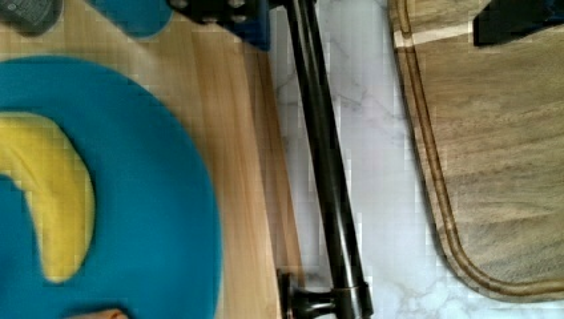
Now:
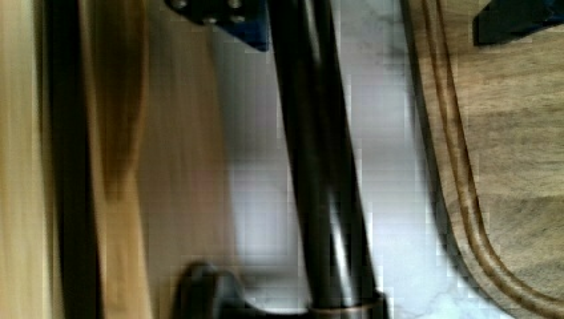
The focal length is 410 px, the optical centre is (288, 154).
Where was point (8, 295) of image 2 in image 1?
[259, 274]
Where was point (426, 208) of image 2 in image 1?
[426, 232]
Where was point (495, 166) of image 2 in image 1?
[464, 206]
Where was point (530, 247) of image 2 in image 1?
[486, 252]
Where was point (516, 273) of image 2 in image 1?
[478, 266]
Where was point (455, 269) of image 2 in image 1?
[446, 267]
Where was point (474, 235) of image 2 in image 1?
[453, 246]
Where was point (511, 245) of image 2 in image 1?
[475, 251]
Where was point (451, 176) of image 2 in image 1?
[439, 211]
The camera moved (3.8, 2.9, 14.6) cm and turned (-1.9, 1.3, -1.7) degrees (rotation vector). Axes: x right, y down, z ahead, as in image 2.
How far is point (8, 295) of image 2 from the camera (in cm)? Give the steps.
Same point in image 1: (259, 274)
Lens distortion: small
With the camera's turn undone = (259, 274) rotated by (1.9, -1.3, 1.7) degrees = (247, 259)
Parallax in x = 247 - 8 = 239 px
Pixels from centre = 247 - 288 = -41 px
Depth = (focal length * move right - pixels from centre * move ahead) / parallax = (410 * 3.8 - (-41) * 14.6) / 239 = (1558 - (-598.6)) / 239 = 2156.6 / 239 = 9.0 cm
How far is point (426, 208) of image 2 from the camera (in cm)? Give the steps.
Same point in image 1: (426, 232)
Lens distortion: small
With the camera's turn undone = (426, 232) rotated by (1.9, -1.3, 1.7) degrees = (413, 221)
Parallax in x = 413 - 426 = -13 px
Pixels from centre = 413 - 288 = 125 px
Depth = (focal length * move right - pixels from centre * move ahead) / parallax = (410 * 3.8 - 125 * 14.6) / (-13) = (1558 - 1825) / (-13) = -267 / (-13) = 20.5 cm
